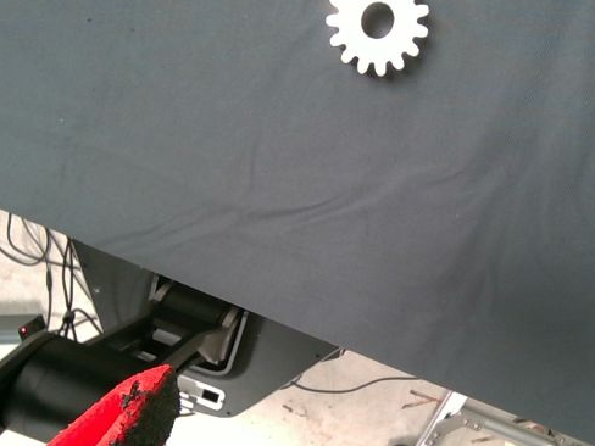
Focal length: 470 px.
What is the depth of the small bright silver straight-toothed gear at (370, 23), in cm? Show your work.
Actual span ≈ 4.6 cm
Edge pixels: (327, 23), (420, 23)
Apparent span = 420 - 327 = 93 px
Distance from the camera = focal length · actual span / apparent span = 470 · 4.6 / 93 = 23.2 cm
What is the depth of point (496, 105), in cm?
26.1
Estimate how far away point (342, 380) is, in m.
1.318
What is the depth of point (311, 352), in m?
0.980
